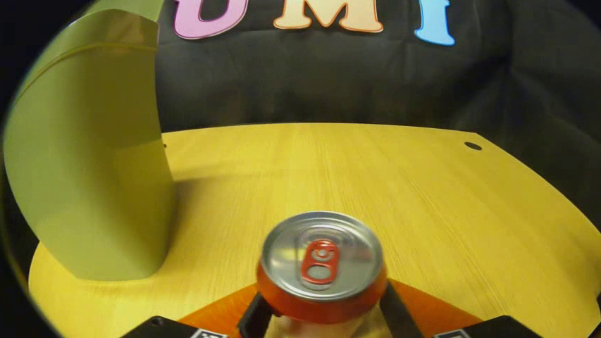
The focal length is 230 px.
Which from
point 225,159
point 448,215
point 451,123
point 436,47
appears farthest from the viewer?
point 451,123

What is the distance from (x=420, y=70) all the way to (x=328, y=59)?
30.7 centimetres

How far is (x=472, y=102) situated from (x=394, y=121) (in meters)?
0.301

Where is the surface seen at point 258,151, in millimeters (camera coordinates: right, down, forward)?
(-83, -40, 439)

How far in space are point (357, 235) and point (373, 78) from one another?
0.681 meters

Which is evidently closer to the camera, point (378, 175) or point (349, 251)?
point (349, 251)

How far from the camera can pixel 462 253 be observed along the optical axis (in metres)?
0.184

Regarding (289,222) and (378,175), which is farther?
(378,175)

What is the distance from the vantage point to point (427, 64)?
0.577m

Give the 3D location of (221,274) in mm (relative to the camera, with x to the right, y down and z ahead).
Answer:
(-80, 113, 184)

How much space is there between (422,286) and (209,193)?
0.989 feet

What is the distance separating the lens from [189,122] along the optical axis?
729 millimetres

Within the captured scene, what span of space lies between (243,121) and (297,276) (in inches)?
28.21

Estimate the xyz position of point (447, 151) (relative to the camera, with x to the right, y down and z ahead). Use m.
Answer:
(0.343, -0.056, 0.442)

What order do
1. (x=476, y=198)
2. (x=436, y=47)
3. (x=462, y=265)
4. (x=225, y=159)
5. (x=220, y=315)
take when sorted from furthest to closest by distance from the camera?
(x=436, y=47), (x=225, y=159), (x=476, y=198), (x=462, y=265), (x=220, y=315)

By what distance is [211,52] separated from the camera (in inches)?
23.47

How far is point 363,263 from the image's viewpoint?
88mm

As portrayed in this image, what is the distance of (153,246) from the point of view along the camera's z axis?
18.4 centimetres

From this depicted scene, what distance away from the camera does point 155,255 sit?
0.603 feet

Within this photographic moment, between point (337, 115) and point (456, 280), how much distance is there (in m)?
0.652

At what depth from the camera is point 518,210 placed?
232 mm

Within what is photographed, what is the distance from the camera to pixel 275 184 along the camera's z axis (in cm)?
33.0

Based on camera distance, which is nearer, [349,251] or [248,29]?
[349,251]
